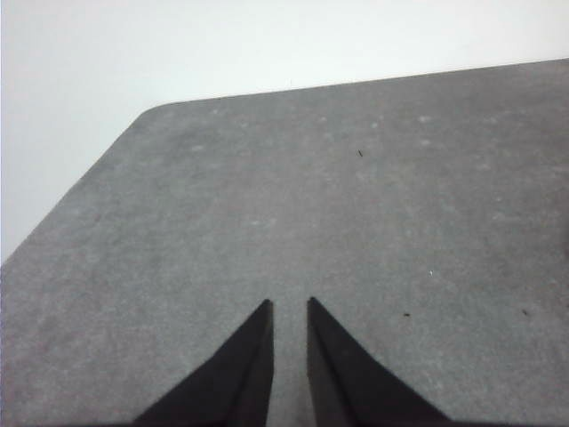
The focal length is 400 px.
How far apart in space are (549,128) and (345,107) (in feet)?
0.861

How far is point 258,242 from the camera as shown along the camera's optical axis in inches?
13.65

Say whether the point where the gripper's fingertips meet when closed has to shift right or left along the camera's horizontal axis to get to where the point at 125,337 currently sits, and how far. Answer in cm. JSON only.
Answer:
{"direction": "left", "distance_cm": 11.3}

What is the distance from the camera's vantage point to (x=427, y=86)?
24.84 inches

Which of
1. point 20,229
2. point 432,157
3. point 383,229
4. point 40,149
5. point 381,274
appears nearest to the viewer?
point 381,274

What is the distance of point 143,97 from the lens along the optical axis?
69.4 cm

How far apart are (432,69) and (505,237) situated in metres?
0.448

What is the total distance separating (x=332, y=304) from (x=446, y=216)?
0.140 m

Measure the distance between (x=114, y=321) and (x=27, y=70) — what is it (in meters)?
0.580

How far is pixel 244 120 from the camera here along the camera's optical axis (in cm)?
60.5

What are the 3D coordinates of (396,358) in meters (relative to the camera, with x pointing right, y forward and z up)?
(0.062, 0.238, -0.085)

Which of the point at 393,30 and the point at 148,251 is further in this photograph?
the point at 393,30

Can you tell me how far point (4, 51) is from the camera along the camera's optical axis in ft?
2.127

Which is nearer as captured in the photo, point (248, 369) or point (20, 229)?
point (248, 369)

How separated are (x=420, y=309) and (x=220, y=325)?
0.438 feet

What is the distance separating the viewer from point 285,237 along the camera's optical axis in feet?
1.143

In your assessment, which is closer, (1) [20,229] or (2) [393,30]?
(2) [393,30]

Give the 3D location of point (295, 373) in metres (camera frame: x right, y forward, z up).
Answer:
(0.003, 0.238, -0.093)

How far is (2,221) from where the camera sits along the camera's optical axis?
800mm

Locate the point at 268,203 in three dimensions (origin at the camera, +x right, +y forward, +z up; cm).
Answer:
(-2.3, 39.8, 1.1)

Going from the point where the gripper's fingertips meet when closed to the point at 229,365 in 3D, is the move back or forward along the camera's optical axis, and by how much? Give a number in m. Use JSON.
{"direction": "back", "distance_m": 0.039}

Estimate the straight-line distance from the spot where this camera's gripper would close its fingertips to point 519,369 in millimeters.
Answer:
171

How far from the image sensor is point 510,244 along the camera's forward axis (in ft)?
1.015

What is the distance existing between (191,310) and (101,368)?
0.214 feet

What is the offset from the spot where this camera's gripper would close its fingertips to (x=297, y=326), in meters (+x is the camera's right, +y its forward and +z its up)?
(0.003, 0.142, -0.045)

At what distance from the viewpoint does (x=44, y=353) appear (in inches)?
10.70

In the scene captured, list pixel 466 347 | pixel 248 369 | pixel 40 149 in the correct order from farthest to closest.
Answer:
pixel 40 149 → pixel 466 347 → pixel 248 369
